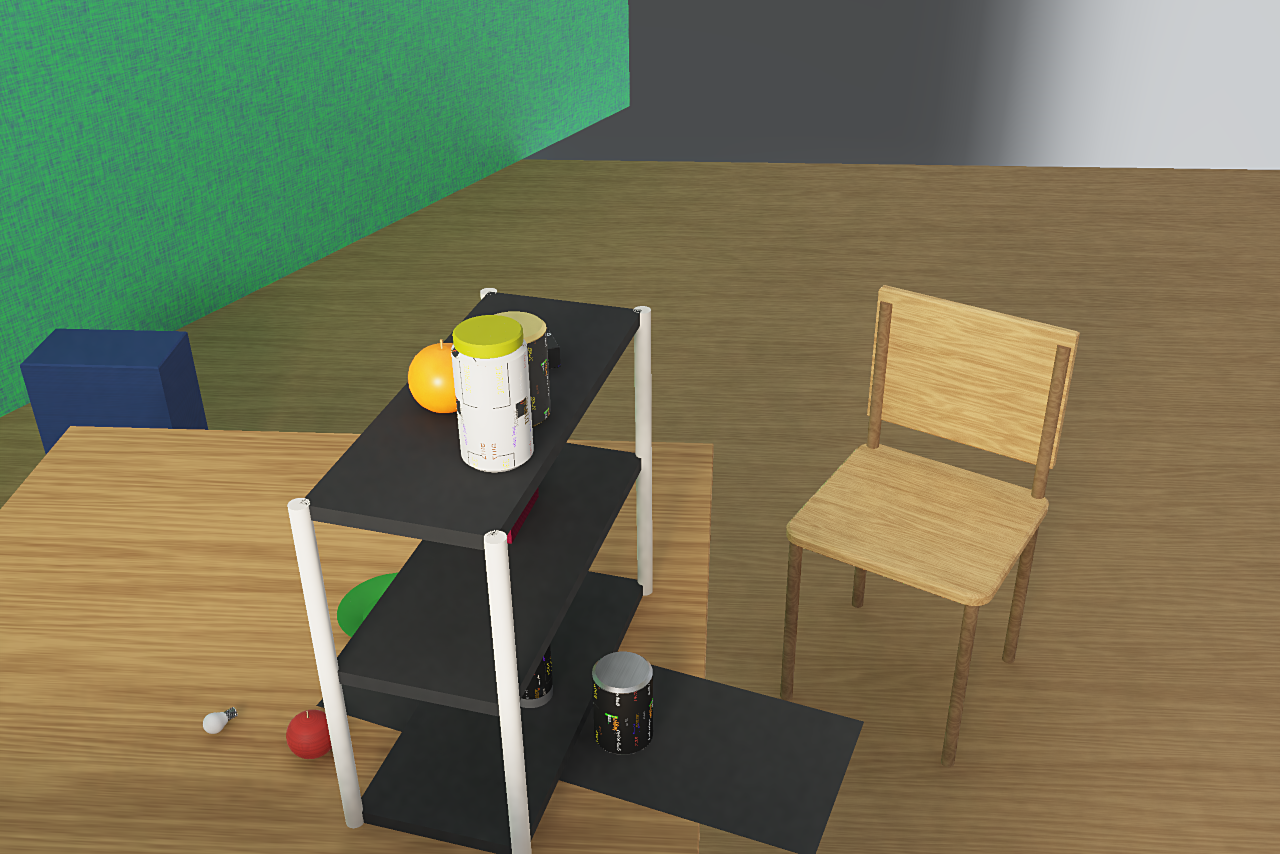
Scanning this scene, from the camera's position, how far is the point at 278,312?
4.61m

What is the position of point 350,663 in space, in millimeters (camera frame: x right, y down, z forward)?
(-314, 257, 1419)

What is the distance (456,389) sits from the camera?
4.296 ft

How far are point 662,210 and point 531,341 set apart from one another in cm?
409.9

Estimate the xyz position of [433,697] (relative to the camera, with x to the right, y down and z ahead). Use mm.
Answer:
(-219, 287, 1387)

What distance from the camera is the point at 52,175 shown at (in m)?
3.94

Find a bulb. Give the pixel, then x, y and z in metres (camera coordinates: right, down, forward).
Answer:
[218,720], at (-0.531, 0.370, 1.647)

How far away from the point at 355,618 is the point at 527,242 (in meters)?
3.42

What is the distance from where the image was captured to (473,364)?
4.176 ft

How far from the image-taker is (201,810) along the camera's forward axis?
155.0 centimetres

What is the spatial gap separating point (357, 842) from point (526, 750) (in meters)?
0.23

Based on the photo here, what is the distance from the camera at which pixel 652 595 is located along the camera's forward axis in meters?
1.89

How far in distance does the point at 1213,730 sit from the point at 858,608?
823 mm

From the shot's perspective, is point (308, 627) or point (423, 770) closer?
point (423, 770)

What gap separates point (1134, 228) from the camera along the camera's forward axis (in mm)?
5166

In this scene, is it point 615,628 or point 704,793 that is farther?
point 615,628

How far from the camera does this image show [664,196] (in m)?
5.51

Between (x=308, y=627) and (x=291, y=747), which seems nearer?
(x=291, y=747)
